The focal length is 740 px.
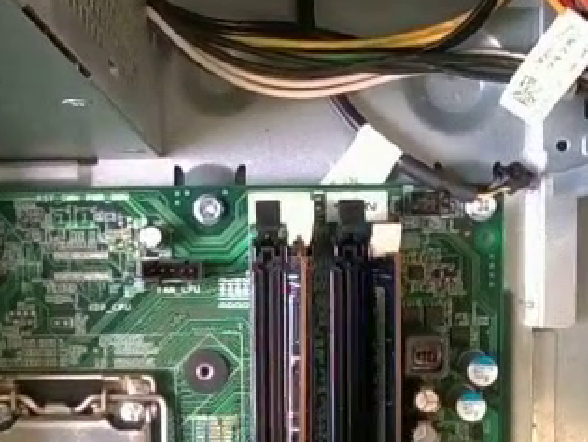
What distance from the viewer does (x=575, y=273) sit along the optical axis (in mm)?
207

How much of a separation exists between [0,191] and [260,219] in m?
0.07

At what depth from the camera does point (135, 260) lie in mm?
196

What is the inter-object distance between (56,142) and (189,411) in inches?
3.06

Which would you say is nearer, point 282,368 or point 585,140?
point 282,368

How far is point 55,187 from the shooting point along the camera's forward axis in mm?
197

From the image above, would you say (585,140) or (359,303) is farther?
(585,140)

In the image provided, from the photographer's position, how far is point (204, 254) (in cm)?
19.7

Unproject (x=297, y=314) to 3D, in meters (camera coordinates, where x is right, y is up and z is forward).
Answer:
(0.001, -0.022, 0.175)

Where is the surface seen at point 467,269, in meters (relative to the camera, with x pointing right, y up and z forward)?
(0.046, -0.013, 0.201)

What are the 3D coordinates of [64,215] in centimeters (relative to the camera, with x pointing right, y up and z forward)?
(-6.2, 0.1, 19.5)

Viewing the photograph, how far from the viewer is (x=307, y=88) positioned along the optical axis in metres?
0.20

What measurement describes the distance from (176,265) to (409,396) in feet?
0.23

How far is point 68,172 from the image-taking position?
0.20m

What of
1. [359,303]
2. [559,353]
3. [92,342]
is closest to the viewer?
[359,303]

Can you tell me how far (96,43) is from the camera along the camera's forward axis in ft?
0.40

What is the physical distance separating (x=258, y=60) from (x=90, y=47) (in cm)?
8.3

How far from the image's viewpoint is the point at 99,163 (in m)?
0.20

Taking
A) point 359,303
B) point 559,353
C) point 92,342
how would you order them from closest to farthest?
point 359,303 < point 92,342 < point 559,353

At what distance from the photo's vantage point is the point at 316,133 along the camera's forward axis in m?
0.21

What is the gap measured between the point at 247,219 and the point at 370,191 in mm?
34

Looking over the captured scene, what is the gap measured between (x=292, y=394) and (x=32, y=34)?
106 mm

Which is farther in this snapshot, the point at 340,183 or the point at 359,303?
the point at 340,183
